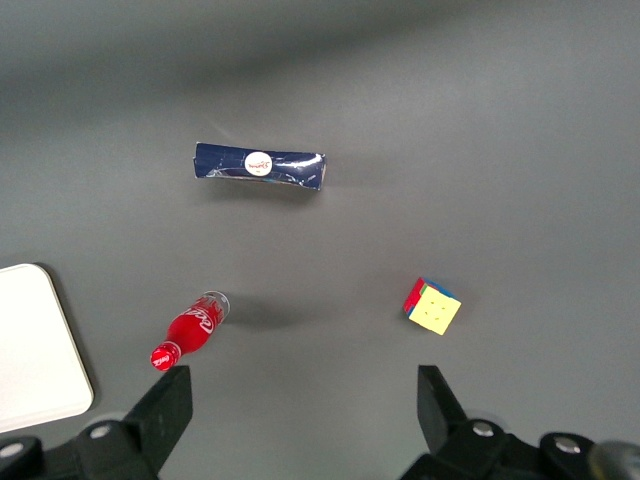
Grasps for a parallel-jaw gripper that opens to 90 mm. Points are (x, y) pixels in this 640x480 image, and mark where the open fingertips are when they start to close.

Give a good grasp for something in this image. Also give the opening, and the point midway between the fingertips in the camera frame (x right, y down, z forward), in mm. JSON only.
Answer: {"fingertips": [[404, 319], [455, 289]], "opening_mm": 89, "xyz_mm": [161, 98, 589]}

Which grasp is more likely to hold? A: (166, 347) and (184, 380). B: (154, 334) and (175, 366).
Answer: B

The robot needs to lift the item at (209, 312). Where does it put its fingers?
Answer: [[144, 334], [202, 353]]

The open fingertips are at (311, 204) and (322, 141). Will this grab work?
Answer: No

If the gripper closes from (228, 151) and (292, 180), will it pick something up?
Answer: No

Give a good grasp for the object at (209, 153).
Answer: [[260, 189], [263, 143]]

